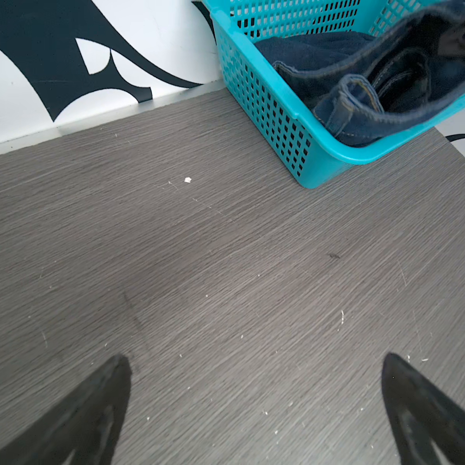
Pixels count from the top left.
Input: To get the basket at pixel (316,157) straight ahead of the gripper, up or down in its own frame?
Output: Up.
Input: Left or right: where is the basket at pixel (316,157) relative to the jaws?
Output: Right.
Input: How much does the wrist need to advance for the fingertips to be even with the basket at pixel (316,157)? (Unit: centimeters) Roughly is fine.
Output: 19 cm.
